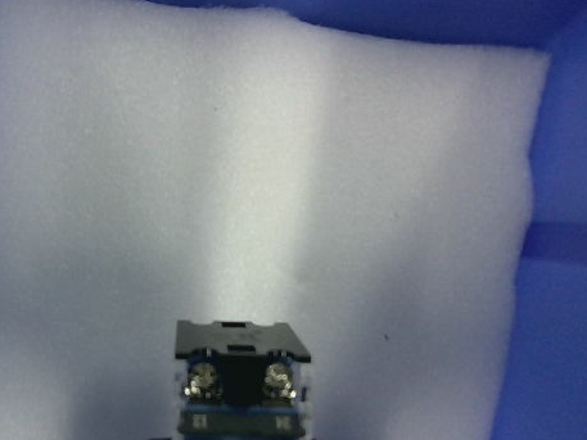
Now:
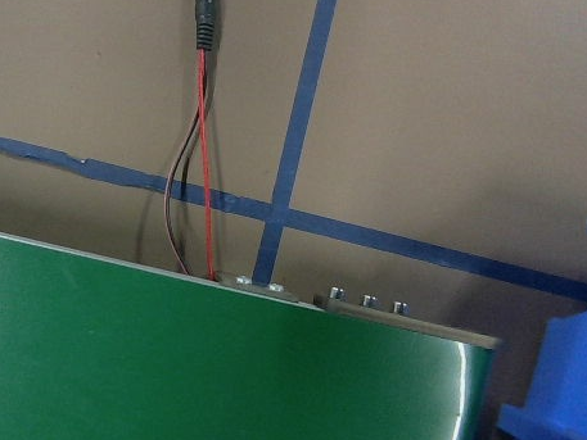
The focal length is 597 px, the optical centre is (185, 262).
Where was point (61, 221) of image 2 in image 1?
out of view
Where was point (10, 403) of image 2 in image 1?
out of view
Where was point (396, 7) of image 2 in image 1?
out of view
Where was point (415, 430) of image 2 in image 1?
out of view
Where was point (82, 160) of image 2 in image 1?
out of view
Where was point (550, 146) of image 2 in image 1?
out of view
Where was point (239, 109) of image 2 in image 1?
out of view
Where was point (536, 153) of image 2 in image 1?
out of view
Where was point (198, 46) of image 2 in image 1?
out of view
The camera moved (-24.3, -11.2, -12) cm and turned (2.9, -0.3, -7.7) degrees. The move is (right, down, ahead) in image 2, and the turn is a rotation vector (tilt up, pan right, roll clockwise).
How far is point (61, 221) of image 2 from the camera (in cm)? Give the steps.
In image 1: out of view, so can't triangulate
Depth ≈ 31.4 cm
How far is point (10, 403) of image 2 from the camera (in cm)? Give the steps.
In image 1: out of view, so can't triangulate
Depth ≈ 24.9 cm
